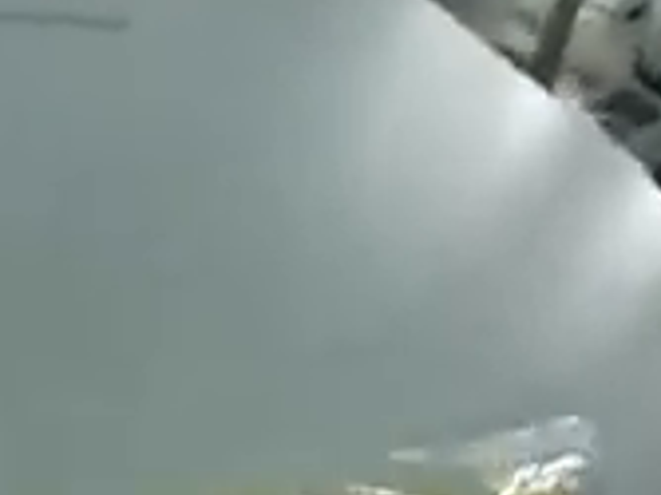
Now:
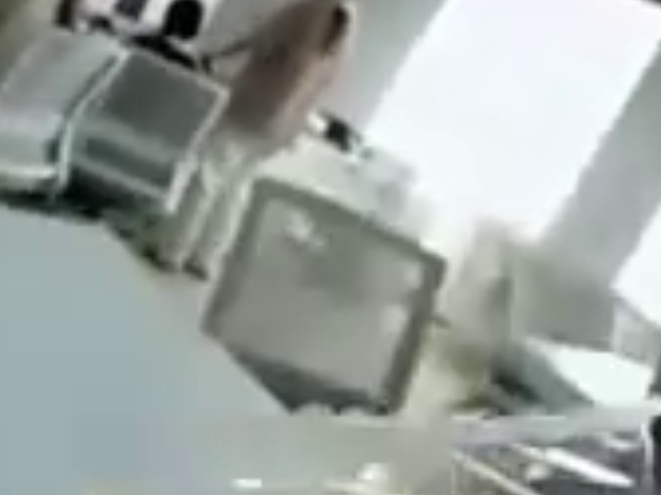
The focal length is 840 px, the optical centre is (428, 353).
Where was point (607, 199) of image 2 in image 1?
out of view
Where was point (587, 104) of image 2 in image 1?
out of view
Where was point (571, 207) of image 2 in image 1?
out of view
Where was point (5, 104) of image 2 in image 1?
out of view
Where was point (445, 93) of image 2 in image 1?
out of view
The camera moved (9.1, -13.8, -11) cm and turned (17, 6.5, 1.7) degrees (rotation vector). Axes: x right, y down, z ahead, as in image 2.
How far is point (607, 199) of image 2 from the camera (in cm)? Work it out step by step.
In image 1: out of view, so can't triangulate
Depth ~ 343.7 cm
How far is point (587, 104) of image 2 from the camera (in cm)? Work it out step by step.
In image 1: out of view, so can't triangulate
Depth ~ 351.8 cm
